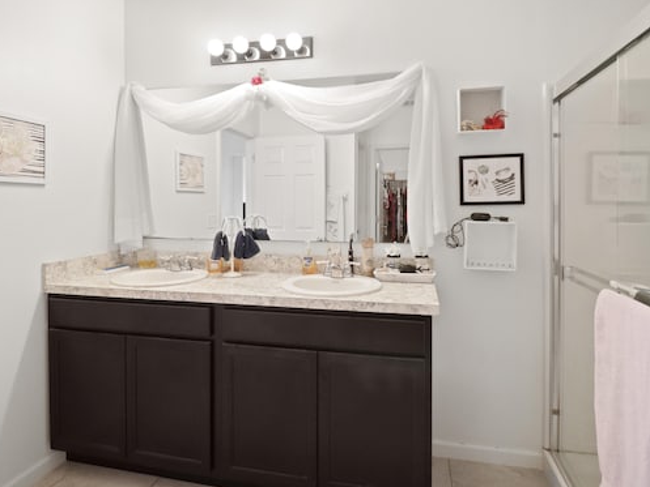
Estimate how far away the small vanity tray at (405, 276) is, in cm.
201.4
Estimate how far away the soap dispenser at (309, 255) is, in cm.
223.0
